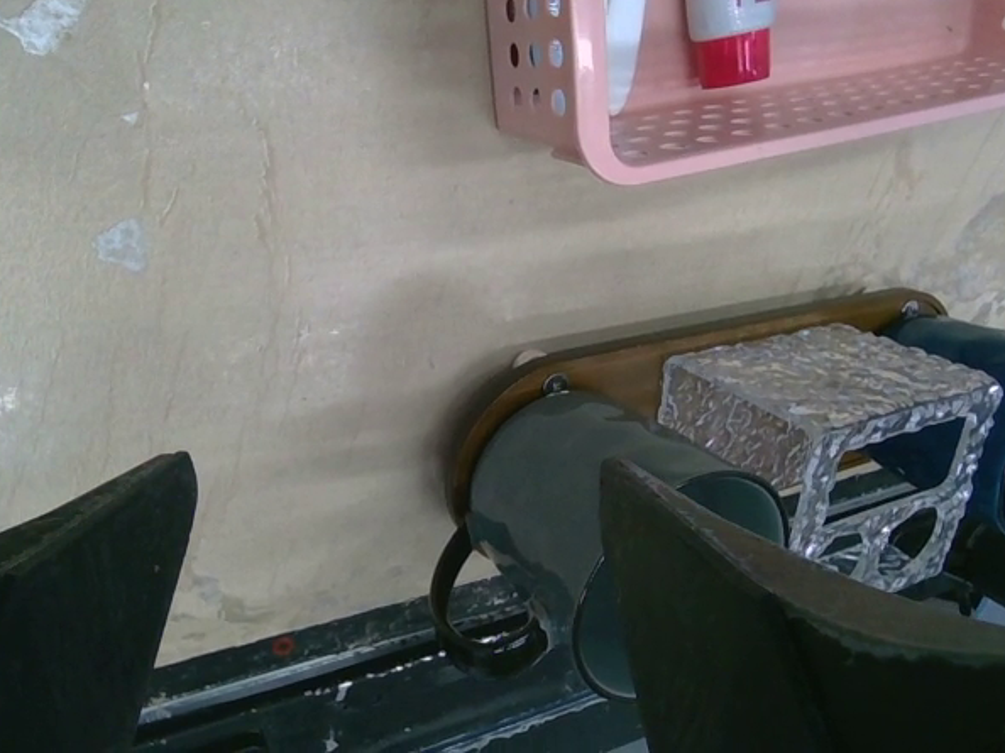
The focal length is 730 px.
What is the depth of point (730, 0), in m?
0.269
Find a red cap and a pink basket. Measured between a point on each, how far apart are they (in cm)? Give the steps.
Red cap: pixel (733, 58), depth ≈ 28.1 cm
Pink basket: pixel (931, 29), depth ≈ 35.3 cm
Offset across the image ≈ 13.5 cm
Depth offset = 35.3 - 28.1 = 7.2 cm
Straight-line distance = √(offset across the image² + depth offset²) = √(13.5² + 7.2²) = 15.3 cm
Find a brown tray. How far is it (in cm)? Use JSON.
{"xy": [613, 368], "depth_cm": 31.4}
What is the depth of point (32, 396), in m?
0.251
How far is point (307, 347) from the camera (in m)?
0.285
